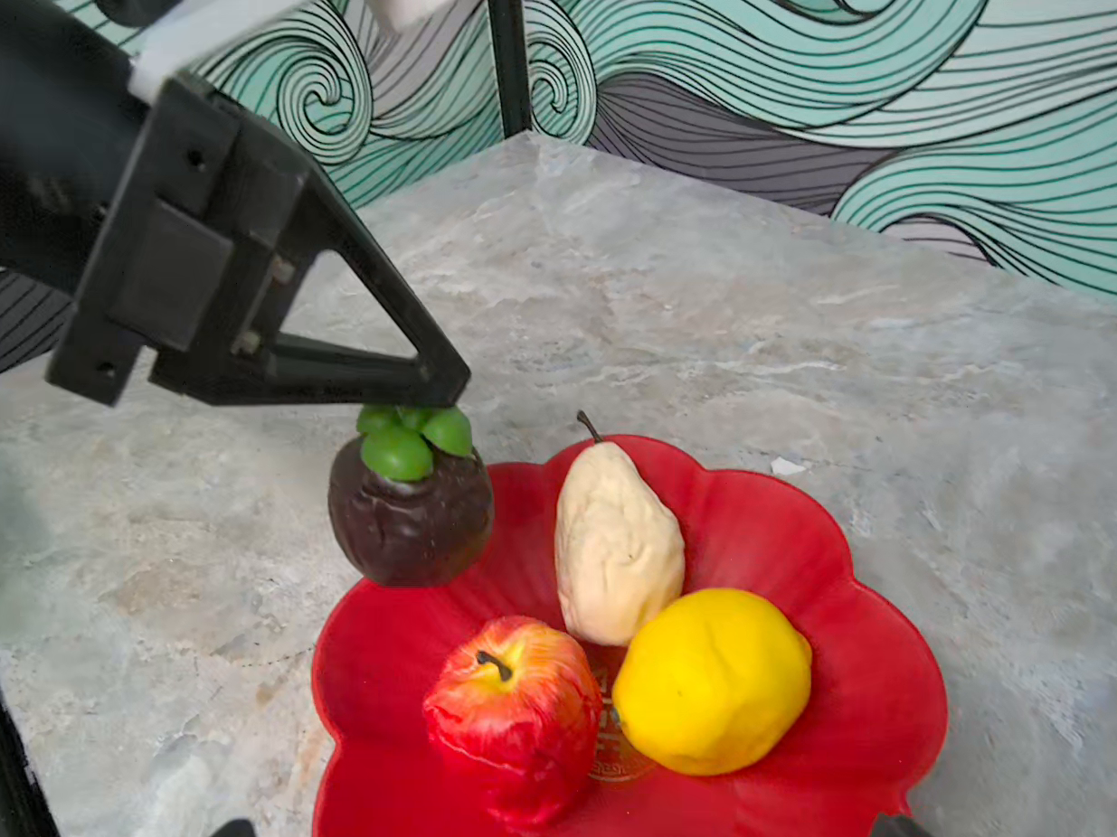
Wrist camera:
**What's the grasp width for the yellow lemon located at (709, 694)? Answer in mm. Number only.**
78

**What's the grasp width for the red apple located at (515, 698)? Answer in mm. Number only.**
63

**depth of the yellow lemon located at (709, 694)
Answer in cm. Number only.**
23.5

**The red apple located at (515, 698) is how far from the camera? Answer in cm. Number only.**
22.3

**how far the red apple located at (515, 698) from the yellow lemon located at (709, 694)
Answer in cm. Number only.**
7.4

